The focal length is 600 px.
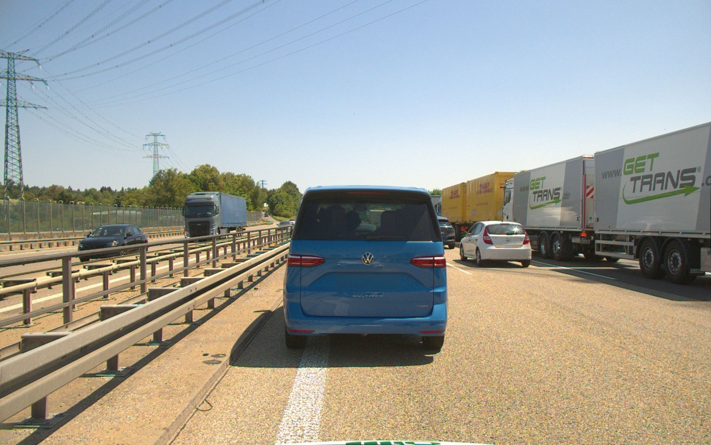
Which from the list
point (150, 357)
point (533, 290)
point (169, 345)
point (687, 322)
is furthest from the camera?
point (533, 290)

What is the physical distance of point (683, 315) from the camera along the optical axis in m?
9.83

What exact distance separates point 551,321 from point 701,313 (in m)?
2.85

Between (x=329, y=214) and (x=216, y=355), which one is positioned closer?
(x=216, y=355)

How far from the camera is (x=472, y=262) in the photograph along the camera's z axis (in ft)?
70.2

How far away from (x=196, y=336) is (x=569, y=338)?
4768 mm

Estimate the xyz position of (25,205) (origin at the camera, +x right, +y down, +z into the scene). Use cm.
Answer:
(-2478, -90, 4414)

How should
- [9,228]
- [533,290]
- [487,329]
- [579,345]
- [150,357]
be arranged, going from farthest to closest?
[9,228], [533,290], [487,329], [579,345], [150,357]

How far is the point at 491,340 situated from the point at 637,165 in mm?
11301

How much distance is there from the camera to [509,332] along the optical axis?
8.14 meters

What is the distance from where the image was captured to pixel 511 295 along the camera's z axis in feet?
40.2

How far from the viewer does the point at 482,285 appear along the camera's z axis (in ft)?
45.9

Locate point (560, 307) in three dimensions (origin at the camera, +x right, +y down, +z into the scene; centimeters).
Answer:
(355, 150, 1065)

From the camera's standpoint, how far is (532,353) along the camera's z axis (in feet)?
22.3

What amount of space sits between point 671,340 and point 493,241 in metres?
11.9

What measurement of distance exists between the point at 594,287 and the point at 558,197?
994 centimetres

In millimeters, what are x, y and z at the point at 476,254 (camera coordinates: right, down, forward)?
(3994, 1163, 20742)

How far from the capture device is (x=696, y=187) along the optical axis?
1402cm

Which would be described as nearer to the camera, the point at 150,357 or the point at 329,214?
the point at 150,357

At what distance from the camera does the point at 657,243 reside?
624 inches

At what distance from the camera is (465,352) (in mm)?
6931

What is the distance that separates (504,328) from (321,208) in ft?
11.8

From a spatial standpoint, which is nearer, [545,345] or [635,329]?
[545,345]
